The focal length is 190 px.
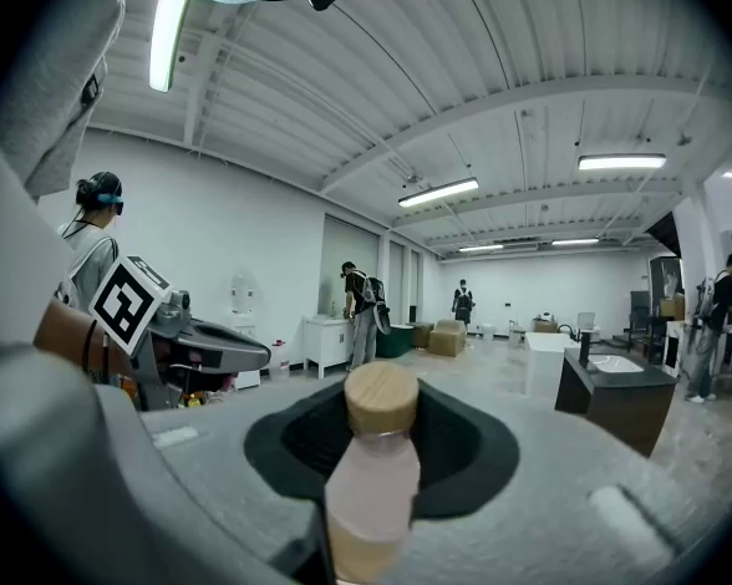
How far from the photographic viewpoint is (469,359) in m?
3.304

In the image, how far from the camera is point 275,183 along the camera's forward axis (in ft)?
7.821

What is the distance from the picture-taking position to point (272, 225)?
240.1 cm

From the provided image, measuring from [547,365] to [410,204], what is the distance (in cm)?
284.0

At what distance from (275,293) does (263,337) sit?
62.1 cm

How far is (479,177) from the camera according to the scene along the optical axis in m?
2.207

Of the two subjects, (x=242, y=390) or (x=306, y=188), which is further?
(x=306, y=188)

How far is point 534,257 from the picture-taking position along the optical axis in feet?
13.062

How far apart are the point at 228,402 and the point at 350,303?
1909mm

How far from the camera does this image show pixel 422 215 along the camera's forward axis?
3552 millimetres

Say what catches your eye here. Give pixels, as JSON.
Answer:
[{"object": "bottle", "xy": [370, 482]}]

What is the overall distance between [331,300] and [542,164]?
12.599ft

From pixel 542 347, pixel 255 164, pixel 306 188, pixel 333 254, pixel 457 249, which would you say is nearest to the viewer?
pixel 542 347

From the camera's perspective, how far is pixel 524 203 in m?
2.255

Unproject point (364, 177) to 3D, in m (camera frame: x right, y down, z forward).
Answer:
(-0.051, -1.734, 2.568)

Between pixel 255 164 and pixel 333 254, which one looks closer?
pixel 255 164

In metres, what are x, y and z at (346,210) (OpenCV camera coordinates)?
(-0.378, -1.531, 3.370)

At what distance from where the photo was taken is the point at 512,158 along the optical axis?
166.8 cm
